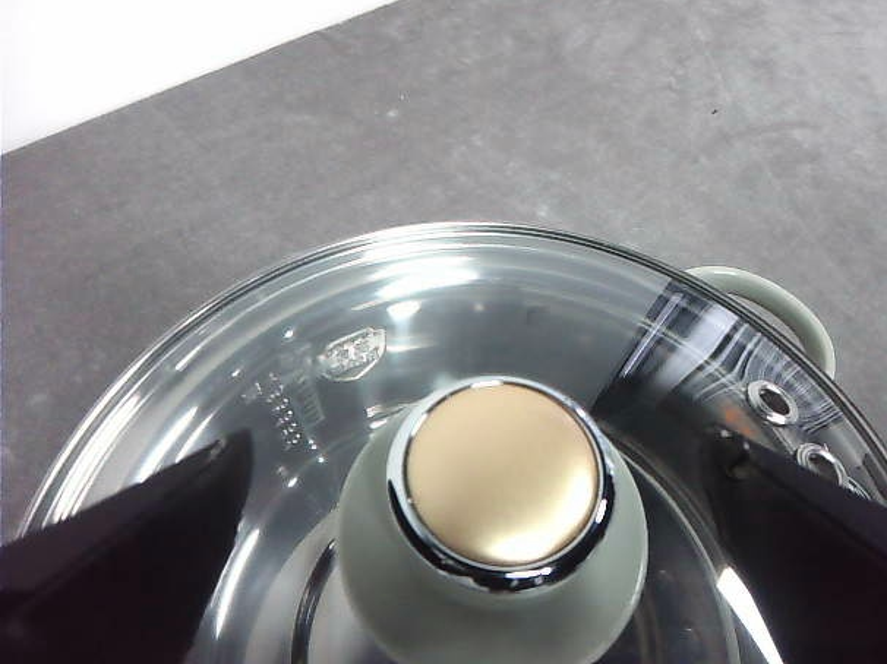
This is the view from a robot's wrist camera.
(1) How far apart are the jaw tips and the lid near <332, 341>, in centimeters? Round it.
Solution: 11
